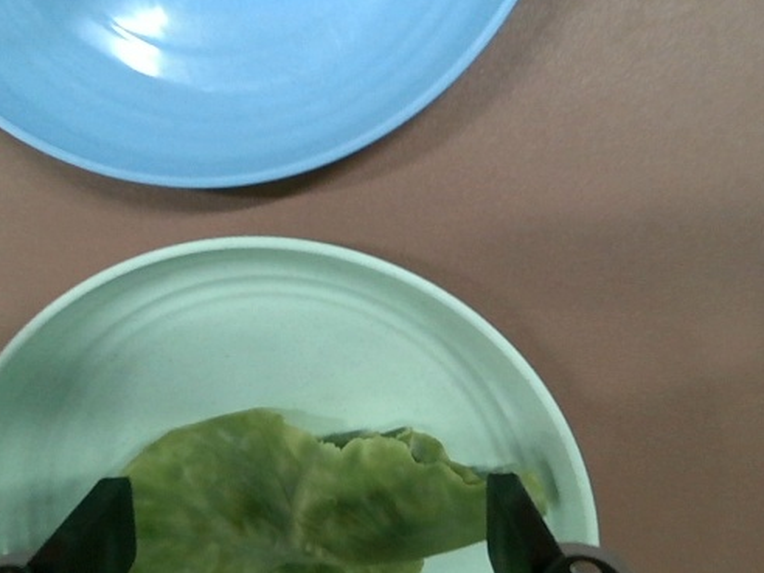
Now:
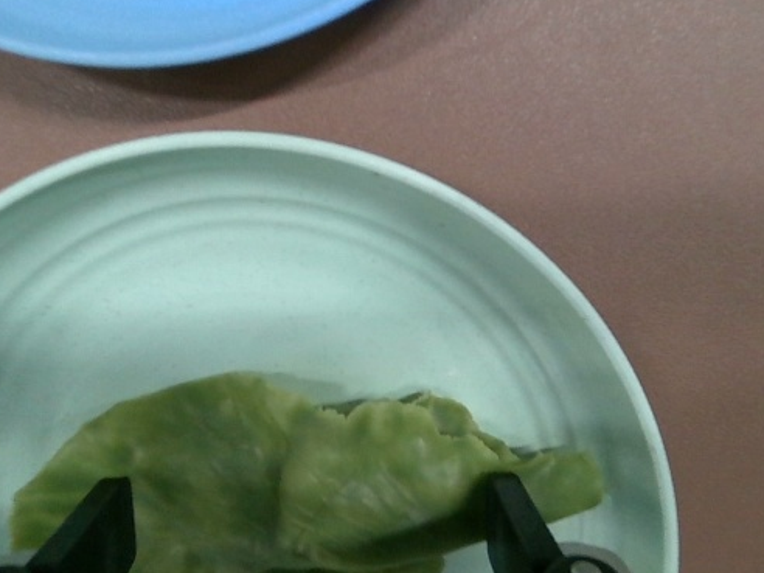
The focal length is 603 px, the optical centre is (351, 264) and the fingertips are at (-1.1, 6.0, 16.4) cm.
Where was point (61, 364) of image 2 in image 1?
[126, 397]
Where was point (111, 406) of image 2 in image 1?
[165, 432]
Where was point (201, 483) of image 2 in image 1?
[233, 495]
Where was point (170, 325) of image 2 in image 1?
[211, 370]
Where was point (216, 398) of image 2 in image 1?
[246, 429]
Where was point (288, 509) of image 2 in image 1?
[299, 518]
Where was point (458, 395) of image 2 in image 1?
[435, 429]
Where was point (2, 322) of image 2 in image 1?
[81, 366]
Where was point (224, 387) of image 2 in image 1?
[252, 420]
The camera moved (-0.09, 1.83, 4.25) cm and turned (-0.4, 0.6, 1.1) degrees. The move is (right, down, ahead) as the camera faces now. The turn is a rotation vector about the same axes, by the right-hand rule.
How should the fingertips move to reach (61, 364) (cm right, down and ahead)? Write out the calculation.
Match in image 1: (126, 397)
Lens distortion: small
Corrected for the turn = (126, 397) rotated by (0.4, -0.6, -1.1) degrees = (122, 397)
Disparity in x = 122 − 61 = 61 px
Pixels from centre = 122 − 351 = -229 px
Depth = (focal length × move right − pixels from centre × move ahead) / disparity = (603 × (-0.09) − (-229) × 4.25) / 61 = (-54.27 − (-973.25)) / 61 = 918.98 / 61 = 15.1 cm
Right of the camera = (x − centre x) × depth / focal length = (61 − 351) × 15.1 / 603 = -7.3 cm
Down from the camera = (y − centre y) × depth / focal length = (364 − 264) × 15.1 / 603 = 2.5 cm
From the fingertips = (right, down, depth) − fingertips = (-7.3, 2.5, 15.1) − (-1.1, 6.0, 16.4) = (-6.2, -3.5, -1.3) cm
If I closed now, would that point be between the fingertips? no
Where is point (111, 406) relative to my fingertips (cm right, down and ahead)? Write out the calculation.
Match in image 1: (165, 432)
Lens distortion: small
Corrected for the turn = (165, 432) rotated by (0.4, -0.6, -1.1) degrees = (162, 432)
Disparity in x = 162 − 111 = 51 px
Pixels from centre = 162 − 351 = -189 px
Depth = (focal length × move right − pixels from centre × move ahead) / disparity = (603 × (-0.09) − (-189) × 4.25) / 51 = (-54.27 − (-803.25)) / 51 = 748.98 / 51 = 14.7 cm
Right of the camera = (x − centre x) × depth / focal length = (111 − 351) × 14.7 / 603 = -5.9 cm
Down from the camera = (y − centre y) × depth / focal length = (406 − 264) × 14.7 / 603 = 3.5 cm
From the fingertips = (right, down, depth) − fingertips = (-5.9, 3.5, 14.7) − (-1.1, 6.0, 16.4) = (-4.8, -2.5, -1.7) cm
If I closed now, would that point be between the fingertips? no
